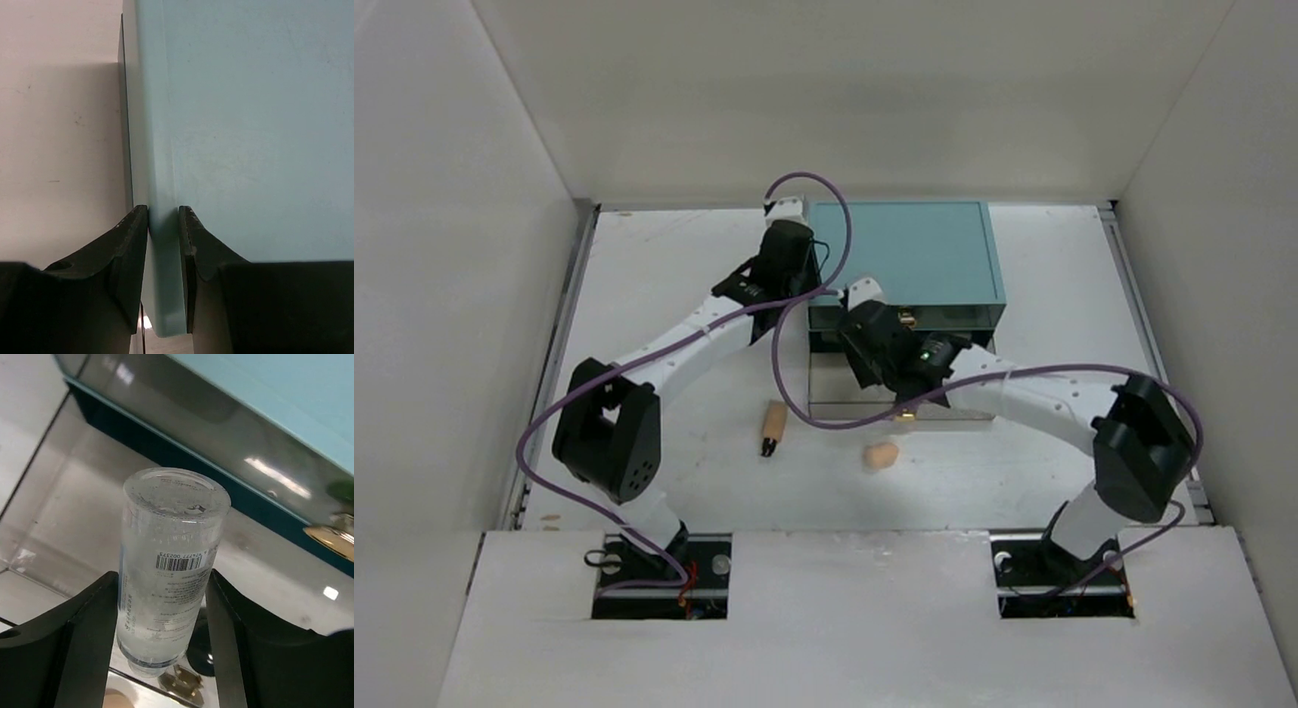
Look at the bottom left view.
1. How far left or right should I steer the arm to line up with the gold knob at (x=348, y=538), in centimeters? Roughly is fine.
About 9 centimeters right, I think.
